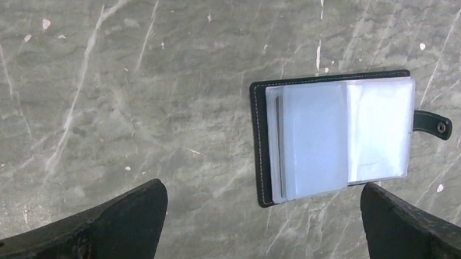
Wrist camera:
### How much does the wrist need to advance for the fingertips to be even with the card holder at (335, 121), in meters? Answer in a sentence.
For the fingertips to be even with the card holder at (335, 121), the arm must advance 0.117 m.

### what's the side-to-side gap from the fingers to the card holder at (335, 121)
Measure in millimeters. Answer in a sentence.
The sideways correction needed to align the end effector with the card holder at (335, 121) is 56 mm right.

